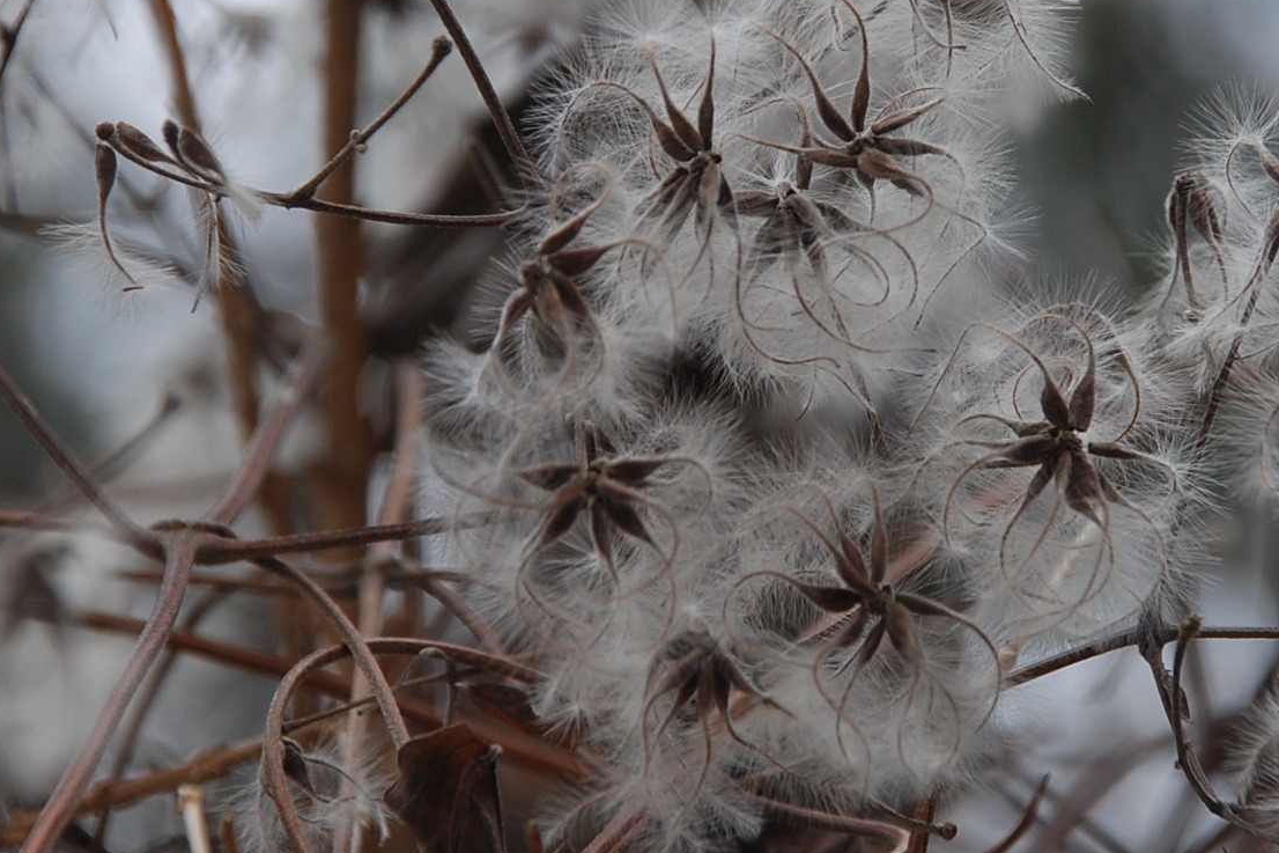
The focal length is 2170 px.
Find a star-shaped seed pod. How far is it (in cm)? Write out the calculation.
Location: (1065, 442)
Edges: (1049, 528), (1078, 328)
Size in pixels = √((1078 - 1049)² + (528 - 328)²) = 202 px
Actual size ≈ 1.9 cm
Distance = focal length × actual size / size in pixels = 2170 × 1.9 / 202 = 20.4 cm
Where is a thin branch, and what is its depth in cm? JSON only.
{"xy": [21, 399], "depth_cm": 21.0}
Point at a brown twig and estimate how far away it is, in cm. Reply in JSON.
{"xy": [123, 698], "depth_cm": 19.3}
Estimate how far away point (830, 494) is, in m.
0.208
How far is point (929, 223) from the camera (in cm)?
21.4
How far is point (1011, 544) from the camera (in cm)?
20.9
